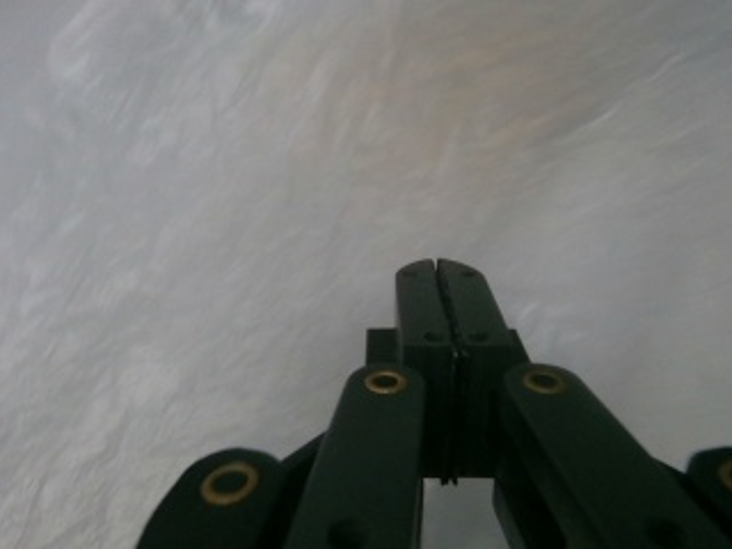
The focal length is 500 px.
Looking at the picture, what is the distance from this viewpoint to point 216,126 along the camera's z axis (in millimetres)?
177

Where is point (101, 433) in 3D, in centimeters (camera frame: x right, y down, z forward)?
(-6.4, 3.9, 12.3)

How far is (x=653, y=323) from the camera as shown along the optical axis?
117 millimetres

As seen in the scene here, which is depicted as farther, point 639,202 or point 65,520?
point 639,202

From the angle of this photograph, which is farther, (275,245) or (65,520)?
(275,245)

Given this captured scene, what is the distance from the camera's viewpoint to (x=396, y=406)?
6.9 cm

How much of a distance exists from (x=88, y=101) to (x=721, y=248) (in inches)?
8.69

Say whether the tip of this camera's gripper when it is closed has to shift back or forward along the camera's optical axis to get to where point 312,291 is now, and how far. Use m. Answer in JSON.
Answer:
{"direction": "forward", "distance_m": 0.022}

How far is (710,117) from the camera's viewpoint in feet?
0.49

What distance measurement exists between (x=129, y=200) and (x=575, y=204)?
0.14m

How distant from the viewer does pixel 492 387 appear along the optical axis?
7.9 cm

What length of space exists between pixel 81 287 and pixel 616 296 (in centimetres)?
14.8

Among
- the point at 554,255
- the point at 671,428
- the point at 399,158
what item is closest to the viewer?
the point at 671,428

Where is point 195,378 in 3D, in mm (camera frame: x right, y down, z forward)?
(-43, 26, 127)

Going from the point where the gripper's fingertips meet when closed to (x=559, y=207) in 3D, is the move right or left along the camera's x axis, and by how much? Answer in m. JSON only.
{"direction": "right", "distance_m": 0.041}

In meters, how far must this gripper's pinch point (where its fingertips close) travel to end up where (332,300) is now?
0.03

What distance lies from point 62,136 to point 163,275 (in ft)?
0.28

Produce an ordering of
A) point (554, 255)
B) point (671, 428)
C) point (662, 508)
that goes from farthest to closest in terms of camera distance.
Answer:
1. point (554, 255)
2. point (671, 428)
3. point (662, 508)

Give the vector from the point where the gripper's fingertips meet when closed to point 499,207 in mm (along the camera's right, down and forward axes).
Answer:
(25, -27, 29)

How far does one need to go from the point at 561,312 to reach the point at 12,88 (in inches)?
8.97

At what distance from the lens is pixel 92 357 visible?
0.14m

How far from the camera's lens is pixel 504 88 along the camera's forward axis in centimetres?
16.7

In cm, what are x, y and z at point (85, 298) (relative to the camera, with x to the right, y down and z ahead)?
(-8.1, 0.7, 14.6)

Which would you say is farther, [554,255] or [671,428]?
[554,255]

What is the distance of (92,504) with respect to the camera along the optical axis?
0.11 m

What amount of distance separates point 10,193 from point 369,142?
0.12 meters

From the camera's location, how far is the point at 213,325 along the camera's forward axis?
0.441 feet
